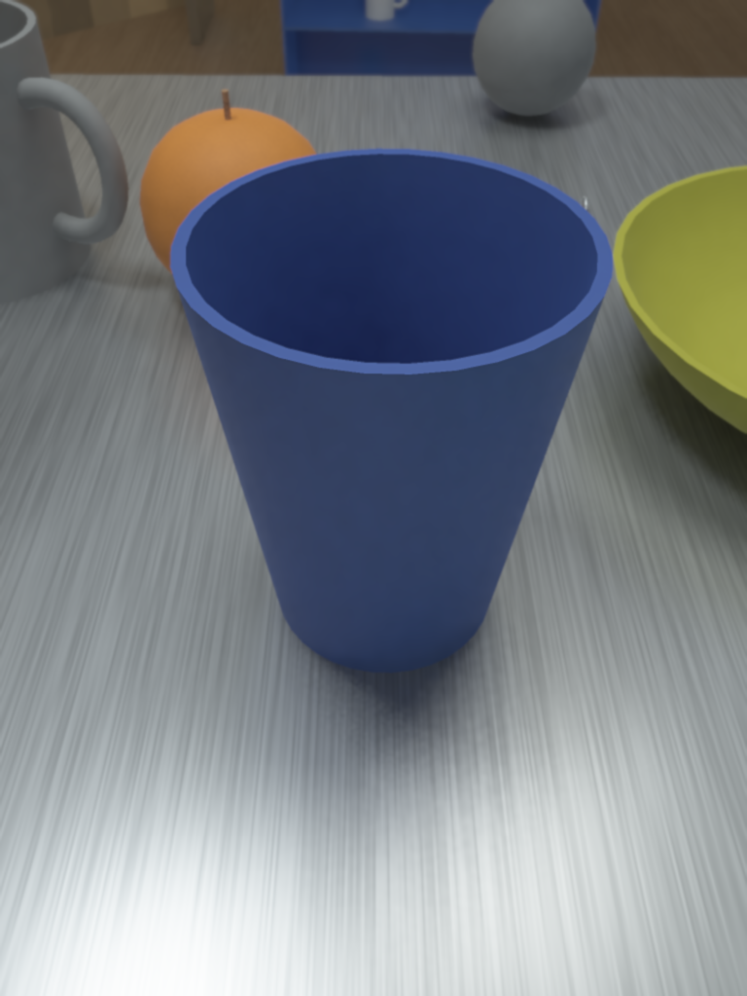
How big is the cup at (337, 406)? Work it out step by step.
Physical span ≈ 11.3 cm
Edges: (272, 581), (432, 151)
Span in the image = √((432 - 272)² + (581 - 151)²) = 459 px
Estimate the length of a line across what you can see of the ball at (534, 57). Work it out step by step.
Physical span ≈ 6.4 cm
Edges: (473, 57), (593, 57)
Span in the image = 593 - 473 = 120 px
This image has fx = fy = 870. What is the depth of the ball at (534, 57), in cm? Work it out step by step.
Depth = focal length × physical span / span in the image = 870 × 6.4 / 120 = 46.4 cm
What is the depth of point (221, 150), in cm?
31.2
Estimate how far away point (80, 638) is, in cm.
24.2
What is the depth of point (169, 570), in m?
0.260
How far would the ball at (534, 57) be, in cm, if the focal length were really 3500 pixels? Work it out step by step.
Depth = focal length × physical span / span in the image = 3500 × 6.4 / 120 = 186.7 cm
